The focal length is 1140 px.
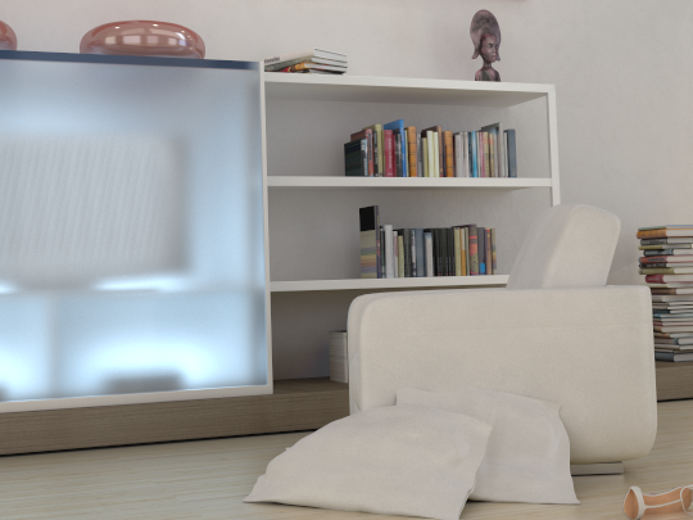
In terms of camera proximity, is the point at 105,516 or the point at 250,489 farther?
the point at 250,489

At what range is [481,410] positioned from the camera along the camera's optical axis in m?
3.34

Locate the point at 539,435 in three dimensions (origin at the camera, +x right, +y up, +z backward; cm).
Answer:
(56, -51, -333)

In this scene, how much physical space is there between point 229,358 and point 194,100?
1.07 meters

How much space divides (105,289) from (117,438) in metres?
0.58

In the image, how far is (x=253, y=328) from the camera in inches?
186

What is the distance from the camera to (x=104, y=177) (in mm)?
4508

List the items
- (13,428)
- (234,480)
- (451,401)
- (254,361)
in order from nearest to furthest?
1. (451,401)
2. (234,480)
3. (13,428)
4. (254,361)

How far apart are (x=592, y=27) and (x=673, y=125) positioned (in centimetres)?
74

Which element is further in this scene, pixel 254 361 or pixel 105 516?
pixel 254 361

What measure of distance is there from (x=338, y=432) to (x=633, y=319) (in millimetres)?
959

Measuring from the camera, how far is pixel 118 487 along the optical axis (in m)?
3.59

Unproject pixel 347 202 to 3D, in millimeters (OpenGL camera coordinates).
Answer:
(3, 287, -5638)

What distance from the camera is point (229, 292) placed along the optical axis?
469 cm

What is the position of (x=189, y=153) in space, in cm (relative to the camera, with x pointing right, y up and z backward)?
(-64, 44, -464)

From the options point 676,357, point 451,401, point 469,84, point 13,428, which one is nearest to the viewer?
point 451,401

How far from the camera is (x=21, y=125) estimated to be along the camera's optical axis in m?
4.39

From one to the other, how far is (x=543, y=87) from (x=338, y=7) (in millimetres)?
1096

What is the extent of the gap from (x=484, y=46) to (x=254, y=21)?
1.15m

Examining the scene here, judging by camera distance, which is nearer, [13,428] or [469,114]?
[13,428]

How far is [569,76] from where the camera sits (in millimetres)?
6151

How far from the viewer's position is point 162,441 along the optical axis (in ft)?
14.9

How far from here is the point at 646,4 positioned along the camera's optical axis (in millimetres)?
6359
